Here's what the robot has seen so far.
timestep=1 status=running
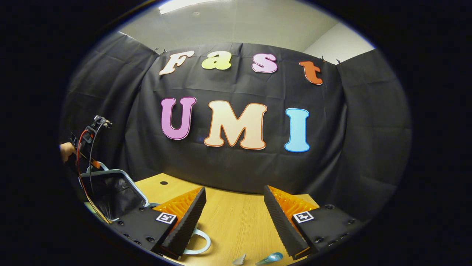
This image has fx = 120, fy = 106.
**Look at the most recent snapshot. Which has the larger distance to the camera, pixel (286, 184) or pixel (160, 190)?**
Pixel (286, 184).

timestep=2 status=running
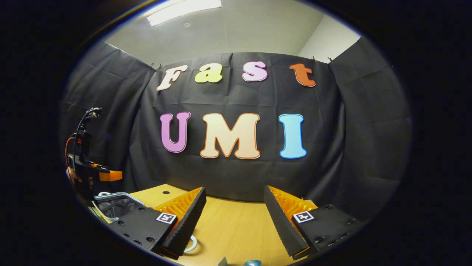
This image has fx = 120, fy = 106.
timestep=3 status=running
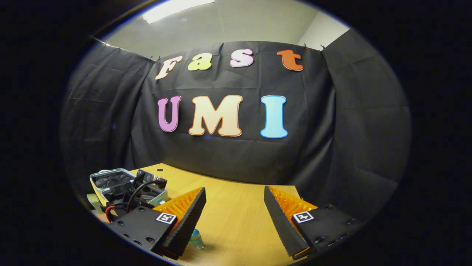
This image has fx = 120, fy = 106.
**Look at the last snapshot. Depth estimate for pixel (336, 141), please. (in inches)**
24.3 inches.

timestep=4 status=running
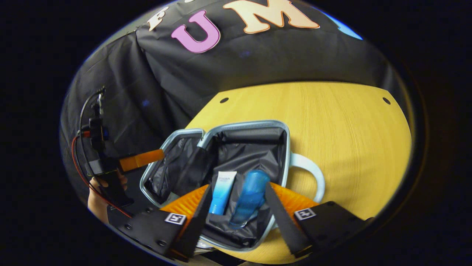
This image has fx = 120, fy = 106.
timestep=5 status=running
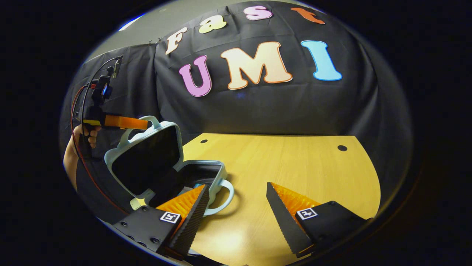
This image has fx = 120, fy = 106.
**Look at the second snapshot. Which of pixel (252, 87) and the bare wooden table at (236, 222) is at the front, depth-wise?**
The bare wooden table at (236, 222).

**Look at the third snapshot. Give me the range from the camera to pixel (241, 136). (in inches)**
30.7 inches.

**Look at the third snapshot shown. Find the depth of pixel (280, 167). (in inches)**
29.1 inches.

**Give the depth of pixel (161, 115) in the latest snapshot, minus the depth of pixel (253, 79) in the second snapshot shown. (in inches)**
10.1 inches.

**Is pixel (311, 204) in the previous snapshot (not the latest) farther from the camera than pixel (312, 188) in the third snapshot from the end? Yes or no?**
No.

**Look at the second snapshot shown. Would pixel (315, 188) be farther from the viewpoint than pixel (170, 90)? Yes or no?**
No.

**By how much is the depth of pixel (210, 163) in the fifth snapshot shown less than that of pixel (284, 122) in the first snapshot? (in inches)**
10.9 inches.

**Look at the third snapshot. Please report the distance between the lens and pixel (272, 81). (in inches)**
29.6 inches.

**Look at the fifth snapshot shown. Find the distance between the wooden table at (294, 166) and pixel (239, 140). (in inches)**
15.5 inches.

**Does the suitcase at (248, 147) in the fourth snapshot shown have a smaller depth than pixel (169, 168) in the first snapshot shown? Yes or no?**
Yes.

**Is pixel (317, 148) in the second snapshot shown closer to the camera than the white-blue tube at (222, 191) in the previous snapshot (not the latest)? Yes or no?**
No.

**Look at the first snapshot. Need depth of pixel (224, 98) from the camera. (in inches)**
29.0 inches.

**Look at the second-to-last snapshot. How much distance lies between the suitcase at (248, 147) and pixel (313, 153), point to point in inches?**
7.2 inches.

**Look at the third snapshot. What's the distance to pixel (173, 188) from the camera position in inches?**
21.7 inches.

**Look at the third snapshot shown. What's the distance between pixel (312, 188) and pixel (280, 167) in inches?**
15.0 inches.

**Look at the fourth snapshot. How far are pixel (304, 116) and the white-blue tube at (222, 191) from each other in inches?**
14.2 inches.

